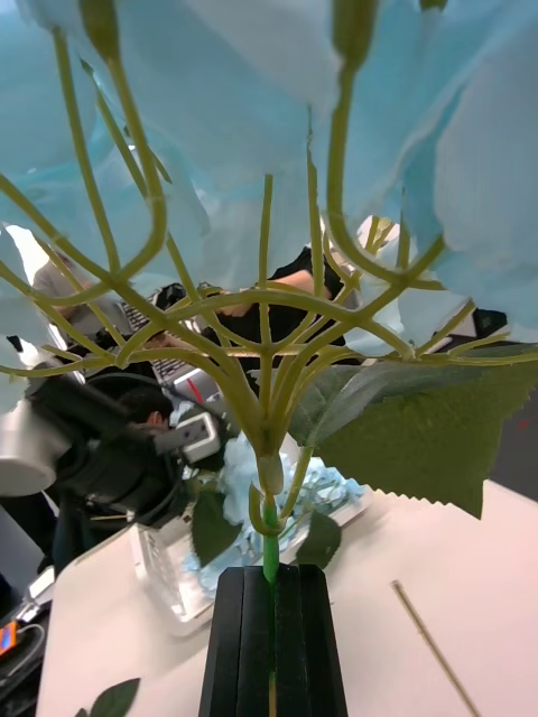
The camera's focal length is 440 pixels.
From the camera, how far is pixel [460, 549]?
57.5 cm.
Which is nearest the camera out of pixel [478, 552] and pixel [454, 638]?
Pixel [454, 638], it seems.
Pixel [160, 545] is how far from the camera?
Close to 81.1 cm.
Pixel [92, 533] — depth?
That's 114.8 cm.
